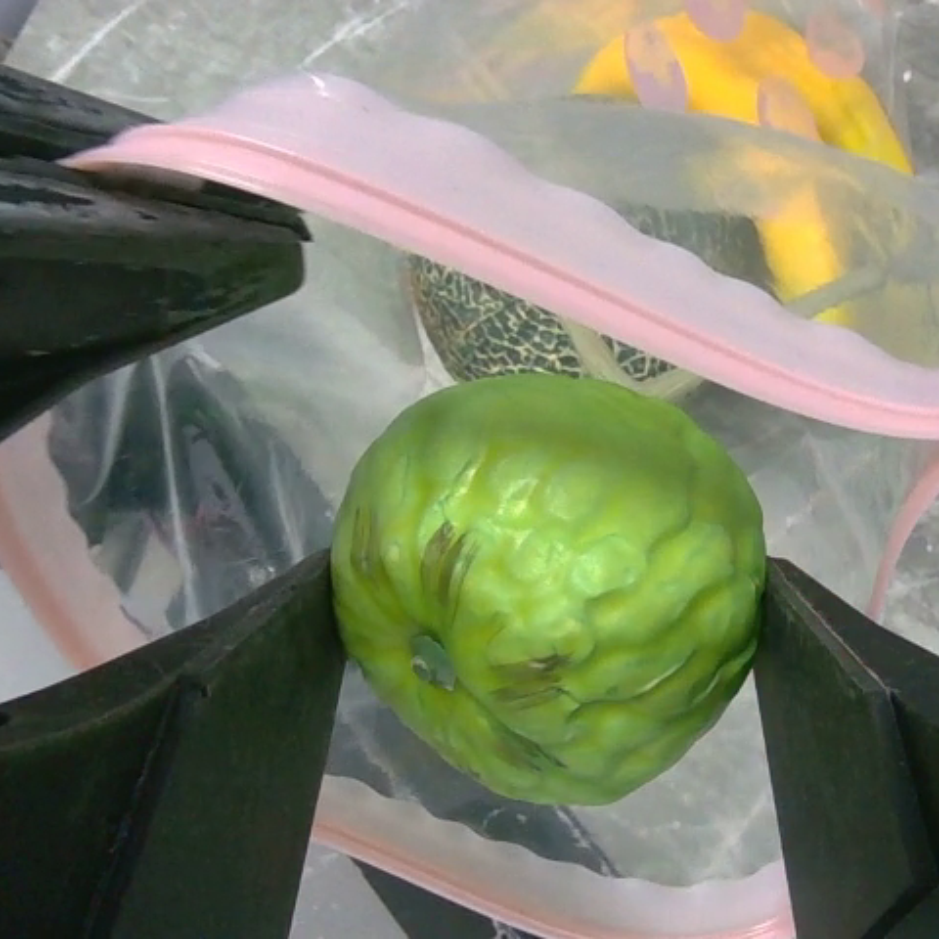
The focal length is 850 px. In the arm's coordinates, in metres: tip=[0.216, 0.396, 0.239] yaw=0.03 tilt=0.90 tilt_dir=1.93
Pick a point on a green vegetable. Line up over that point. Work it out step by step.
Green vegetable: pixel (548, 568)
Spot straight below the gripper: (557, 572)
Error right in the picture ~ 0.014 m
Error up in the picture ~ 0.007 m
Picture right, in the arm's axes = (cos(yaw), sin(yaw)) = (cos(0.03), sin(0.03)) = (1.000, 0.030)
Picture up, in the arm's axes = (-sin(yaw), cos(yaw)) = (-0.030, 1.000)
Move = error right * picture right + error up * picture up = 0.014 * (1.000, 0.030) + 0.007 * (-0.030, 1.000) = (0.014, 0.007) m
Target = tip + move = (0.216, 0.396) + (0.014, 0.007) = (0.230, 0.403) m
Distance to move = sqrt(0.014**2 + 0.007**2) = 0.016 m
Lined up before the move (within 0.02 m)? 0.016 < 0.02, so yes
